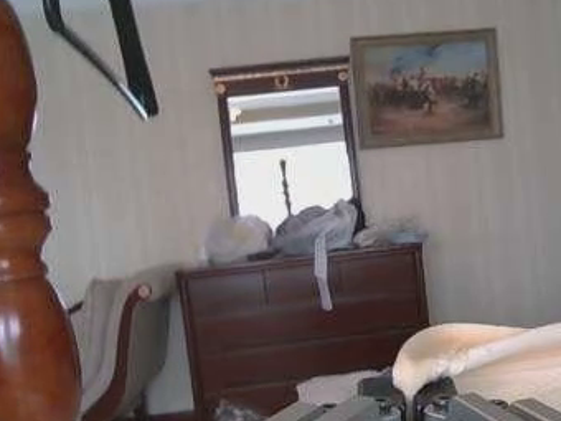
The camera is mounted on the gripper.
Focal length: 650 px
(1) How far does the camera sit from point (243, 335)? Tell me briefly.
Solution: 3.11 m from the camera.
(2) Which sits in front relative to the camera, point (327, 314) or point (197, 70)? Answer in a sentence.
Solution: The nearer one is point (327, 314).
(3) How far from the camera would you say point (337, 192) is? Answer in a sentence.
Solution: Point (337, 192) sits about 3.54 m away.
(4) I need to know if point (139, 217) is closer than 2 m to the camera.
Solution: nope
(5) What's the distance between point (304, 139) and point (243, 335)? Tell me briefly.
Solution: Close to 1.12 m.
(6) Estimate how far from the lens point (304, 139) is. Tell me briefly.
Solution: Around 3.56 m.
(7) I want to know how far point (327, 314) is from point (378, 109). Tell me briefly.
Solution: Around 1.20 m.
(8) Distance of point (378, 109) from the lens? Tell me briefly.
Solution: Somewhere near 3.57 m.
